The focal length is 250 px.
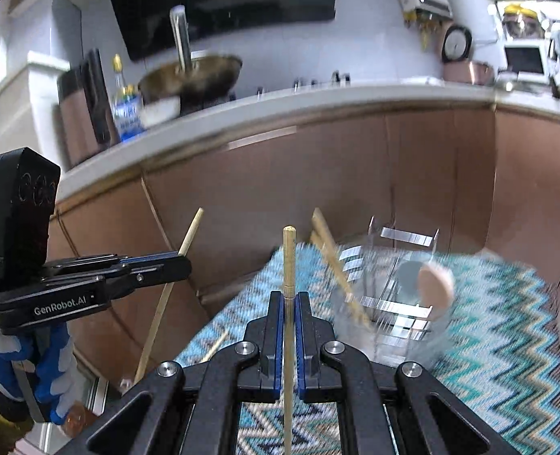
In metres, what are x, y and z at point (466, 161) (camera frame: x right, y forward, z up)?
(0.630, 0.654, 0.232)

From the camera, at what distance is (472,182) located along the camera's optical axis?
699 mm

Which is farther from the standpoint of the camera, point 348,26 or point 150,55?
point 348,26

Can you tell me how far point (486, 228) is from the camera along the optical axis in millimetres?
833

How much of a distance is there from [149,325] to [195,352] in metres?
0.33

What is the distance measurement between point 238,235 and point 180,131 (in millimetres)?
260

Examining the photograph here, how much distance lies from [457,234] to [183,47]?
104.6 cm

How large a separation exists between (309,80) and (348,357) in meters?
1.15

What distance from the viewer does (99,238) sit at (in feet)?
1.52

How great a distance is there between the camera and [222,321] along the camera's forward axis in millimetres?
418

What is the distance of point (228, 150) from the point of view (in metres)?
0.48

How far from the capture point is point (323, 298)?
41.0cm

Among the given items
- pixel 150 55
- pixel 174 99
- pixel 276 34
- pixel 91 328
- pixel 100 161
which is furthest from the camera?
pixel 276 34

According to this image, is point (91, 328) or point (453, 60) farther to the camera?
point (453, 60)

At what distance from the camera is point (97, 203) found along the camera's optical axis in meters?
0.43

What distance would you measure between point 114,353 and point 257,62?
122.3 cm

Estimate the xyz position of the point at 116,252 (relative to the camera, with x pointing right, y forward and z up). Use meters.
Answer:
(-0.378, 0.486, -0.054)

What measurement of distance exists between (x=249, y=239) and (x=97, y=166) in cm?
38.2

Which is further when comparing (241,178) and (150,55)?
(150,55)

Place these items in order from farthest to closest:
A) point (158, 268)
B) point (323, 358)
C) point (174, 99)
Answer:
point (174, 99) → point (158, 268) → point (323, 358)

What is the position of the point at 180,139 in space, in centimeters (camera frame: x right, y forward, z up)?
(-19.4, 43.8, 17.2)

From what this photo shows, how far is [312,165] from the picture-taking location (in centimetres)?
53.5

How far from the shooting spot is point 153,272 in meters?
0.14
